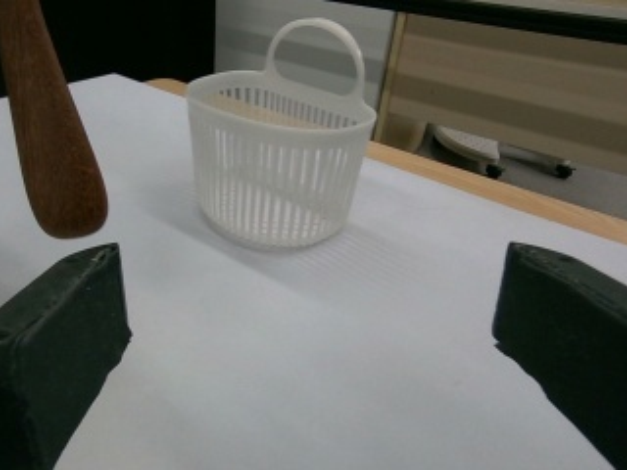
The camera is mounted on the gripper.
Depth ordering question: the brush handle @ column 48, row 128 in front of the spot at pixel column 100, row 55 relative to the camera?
yes
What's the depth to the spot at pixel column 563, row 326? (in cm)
~8.2 cm
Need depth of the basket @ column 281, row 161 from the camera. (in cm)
~26.7 cm
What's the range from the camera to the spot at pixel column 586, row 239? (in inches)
~14.6 in
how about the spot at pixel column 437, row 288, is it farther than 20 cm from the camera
yes
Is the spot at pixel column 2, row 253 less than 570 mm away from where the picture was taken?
yes
